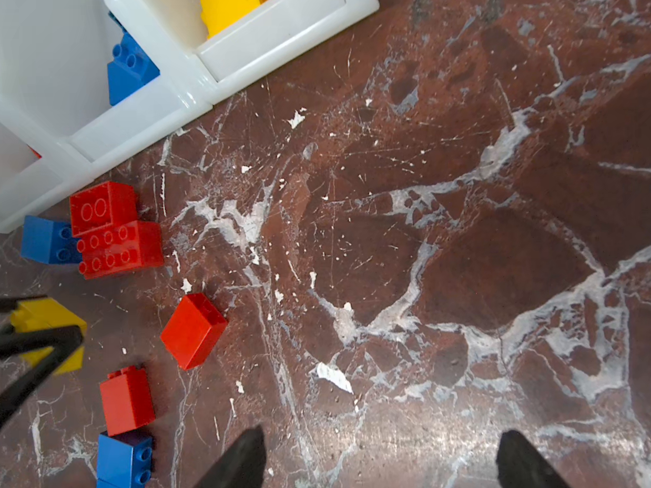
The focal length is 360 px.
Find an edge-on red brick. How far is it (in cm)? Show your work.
Location: (194, 328)
Endpoints: (171, 318), (214, 345)
Span in pixels = √((214 - 171)² + (345 - 318)²) = 51 px
Real span ≈ 3.6 cm
Depth = focal length × real span / span in pixels = 360 × 3.6 / 51 = 25.4 cm
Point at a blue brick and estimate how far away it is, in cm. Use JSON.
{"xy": [124, 451], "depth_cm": 26.3}
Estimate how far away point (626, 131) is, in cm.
17.2
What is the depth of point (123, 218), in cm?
27.2
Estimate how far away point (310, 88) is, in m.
0.234
